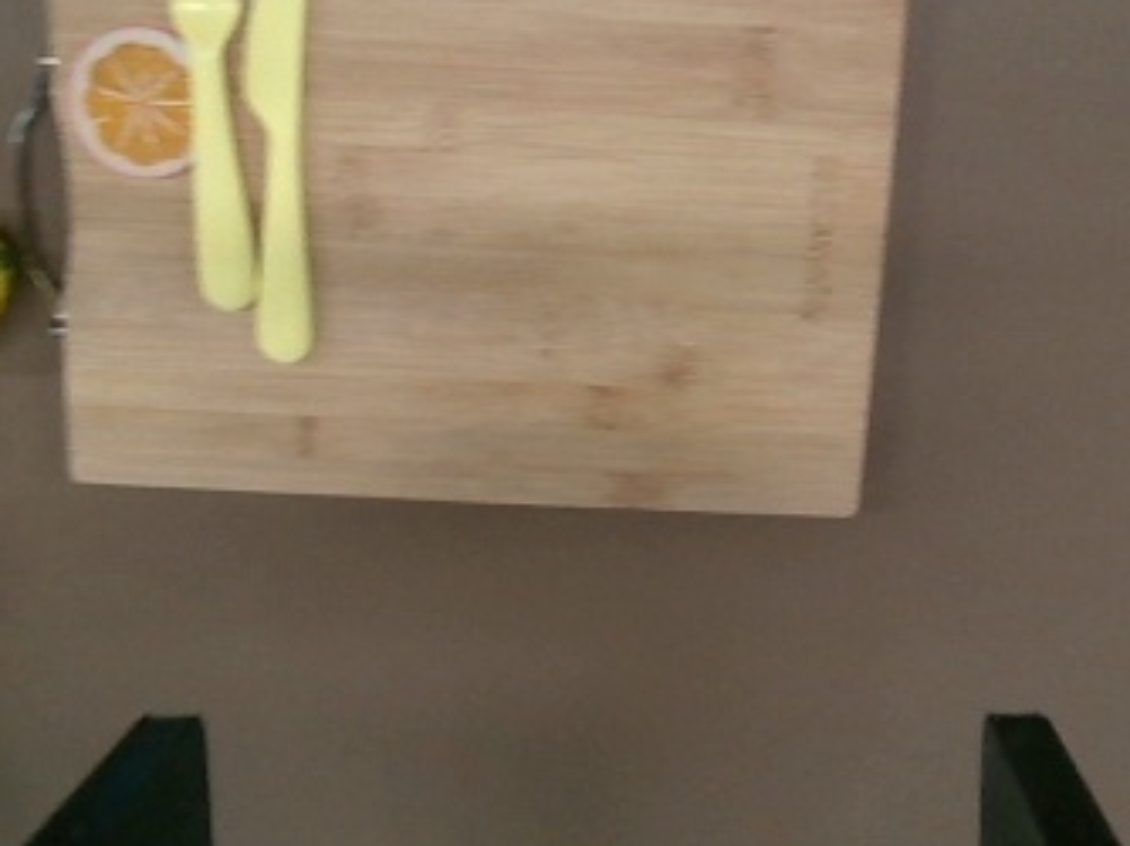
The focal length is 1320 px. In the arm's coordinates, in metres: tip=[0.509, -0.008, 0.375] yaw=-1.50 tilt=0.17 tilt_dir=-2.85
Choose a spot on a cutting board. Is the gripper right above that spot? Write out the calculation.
Cutting board: at (597, 150)
Where the gripper would land: (619, 174)
Offset right in the image ≈ -0.009 m
Offset up in the image ≈ 0.009 m
Image right, in the arm's axes = (cos(yaw), sin(yaw)) = (cos(-1.50), sin(-1.50)) = (0.071, -0.997)
Image up, in the arm's axes = (-sin(yaw), cos(yaw)) = (0.997, 0.071)
Move = offset right · image right + offset up · image up = -0.009 · (0.071, -0.997) + 0.009 · (0.997, 0.071) = (0.008, 0.010) m
Target = tip + move = (0.509, -0.008) + (0.008, 0.010) = (0.517, 0.002) m
Distance to move = √(0.008² + 0.010²) = 0.013 m
Lined up (within 0.02 m)? 0.013 < 0.02, so yes
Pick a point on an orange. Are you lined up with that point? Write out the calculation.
Orange: at (133, 72)
Where the gripper would land: (619, 174)
Offset right in the image ≈ -0.184 m
Offset up in the image ≈ 0.044 m
Image right, in the arm's axes = (cos(yaw), sin(yaw)) = (cos(-1.50), sin(-1.50)) = (0.071, -0.997)
Image up, in the arm's axes = (-sin(yaw), cos(yaw)) = (0.997, 0.071)
Move = offset right · image right + offset up · image up = -0.184 · (0.071, -0.997) + 0.044 · (0.997, 0.071) = (0.031, 0.187) m
Target = tip + move = (0.509, -0.008) + (0.031, 0.187) = (0.540, 0.179) m
Distance to move = √(0.031² + 0.187²) = 0.190 m
Lined up (within 0.02 m)? 0.190 ≥ 0.02, so no
